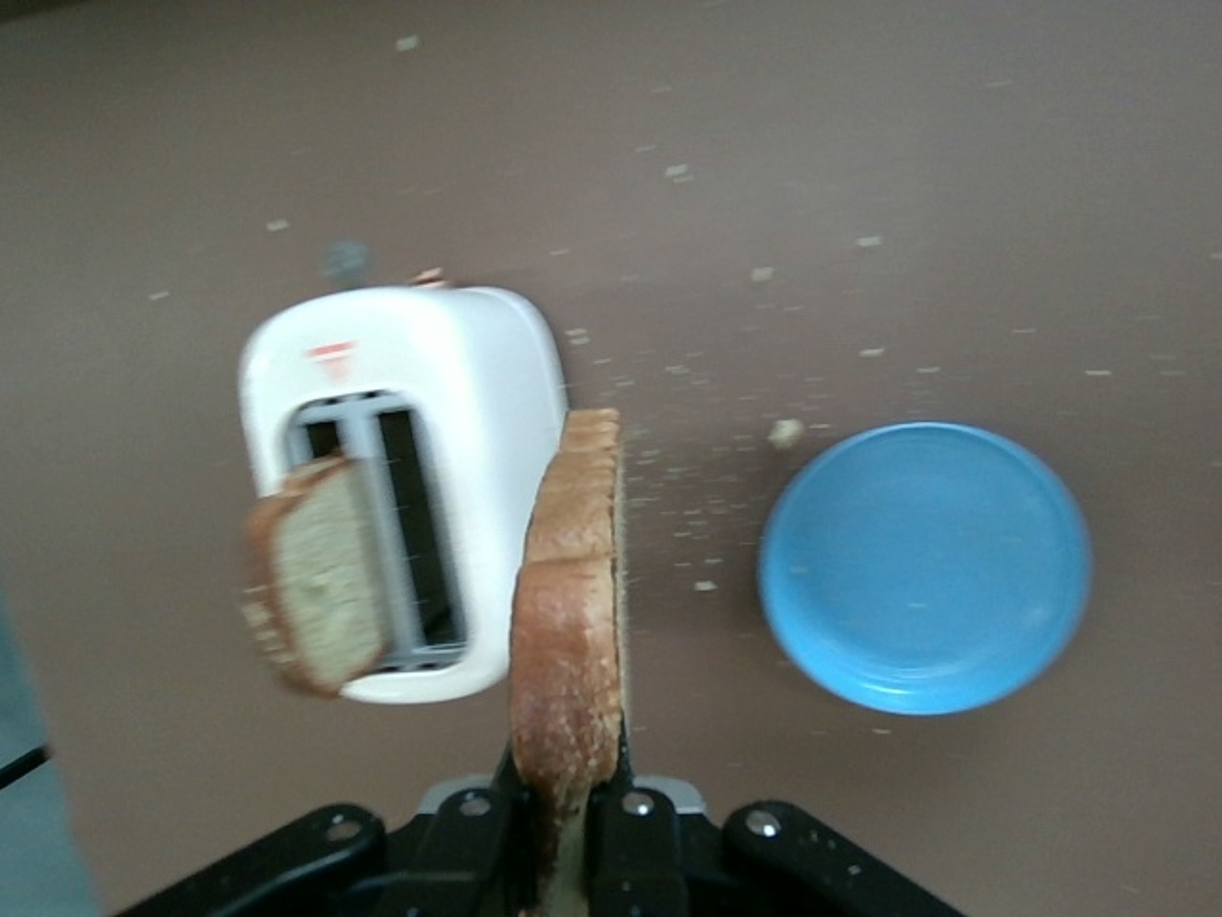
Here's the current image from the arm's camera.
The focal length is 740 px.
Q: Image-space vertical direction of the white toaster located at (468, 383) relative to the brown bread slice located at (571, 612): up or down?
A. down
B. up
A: B
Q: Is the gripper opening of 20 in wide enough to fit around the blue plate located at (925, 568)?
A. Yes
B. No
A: A
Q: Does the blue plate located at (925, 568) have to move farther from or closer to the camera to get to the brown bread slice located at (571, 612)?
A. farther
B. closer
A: B
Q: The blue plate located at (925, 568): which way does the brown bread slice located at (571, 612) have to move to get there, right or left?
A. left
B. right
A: B
